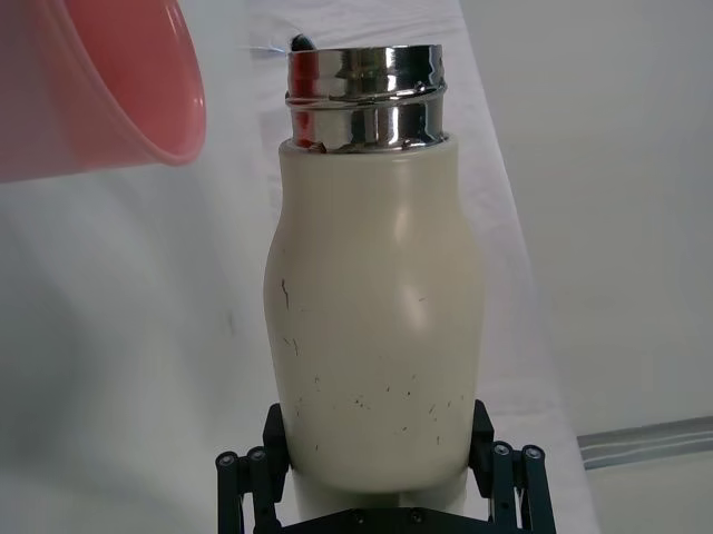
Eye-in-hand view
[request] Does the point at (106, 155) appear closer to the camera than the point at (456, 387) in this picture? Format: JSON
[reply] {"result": true}
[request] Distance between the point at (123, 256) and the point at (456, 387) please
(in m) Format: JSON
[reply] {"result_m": 0.180}
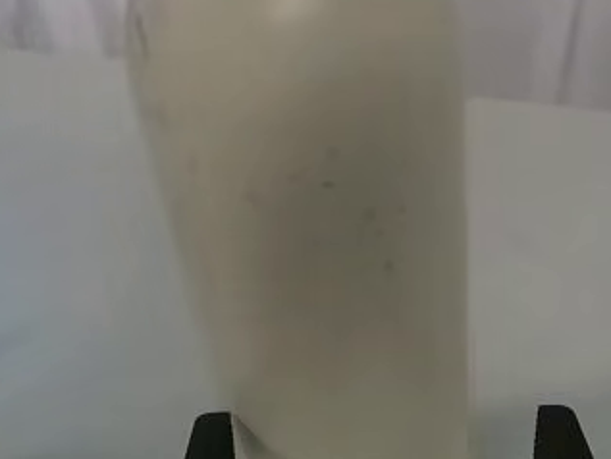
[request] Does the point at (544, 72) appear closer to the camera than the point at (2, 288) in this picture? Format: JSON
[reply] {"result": false}
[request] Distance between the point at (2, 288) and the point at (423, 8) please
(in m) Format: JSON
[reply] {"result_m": 0.302}
